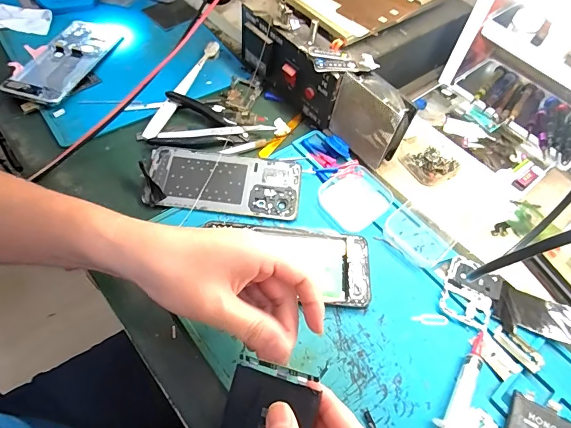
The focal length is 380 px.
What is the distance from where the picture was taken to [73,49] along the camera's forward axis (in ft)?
1.66

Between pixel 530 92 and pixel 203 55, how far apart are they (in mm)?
451

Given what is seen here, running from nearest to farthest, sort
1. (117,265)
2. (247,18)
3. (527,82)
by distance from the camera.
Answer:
(117,265), (247,18), (527,82)

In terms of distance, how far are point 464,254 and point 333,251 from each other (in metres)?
0.13

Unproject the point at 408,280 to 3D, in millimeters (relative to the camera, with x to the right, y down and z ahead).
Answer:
(117, 63, 362)

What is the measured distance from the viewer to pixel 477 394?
12.03 inches

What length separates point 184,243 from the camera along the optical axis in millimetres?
243

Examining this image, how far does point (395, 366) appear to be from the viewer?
318 millimetres

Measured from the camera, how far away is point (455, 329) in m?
0.34

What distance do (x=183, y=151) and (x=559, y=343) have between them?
40.7 centimetres

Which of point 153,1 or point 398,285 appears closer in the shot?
point 398,285

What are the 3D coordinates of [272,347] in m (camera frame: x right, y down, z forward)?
(-0.008, 0.085, 0.242)

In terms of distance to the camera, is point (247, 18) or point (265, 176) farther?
point (247, 18)

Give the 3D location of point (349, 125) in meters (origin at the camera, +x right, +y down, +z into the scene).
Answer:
(0.073, -0.101, 0.433)

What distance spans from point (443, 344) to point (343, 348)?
3.50 inches

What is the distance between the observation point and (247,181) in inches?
15.90

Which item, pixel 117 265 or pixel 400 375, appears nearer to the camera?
pixel 117 265

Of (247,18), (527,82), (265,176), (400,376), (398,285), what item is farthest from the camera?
(527,82)

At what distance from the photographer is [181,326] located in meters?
0.32

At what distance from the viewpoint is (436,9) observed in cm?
46.4

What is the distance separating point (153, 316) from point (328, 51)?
319mm

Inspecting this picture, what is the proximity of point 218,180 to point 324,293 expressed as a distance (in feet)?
0.54

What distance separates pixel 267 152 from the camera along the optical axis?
1.450ft
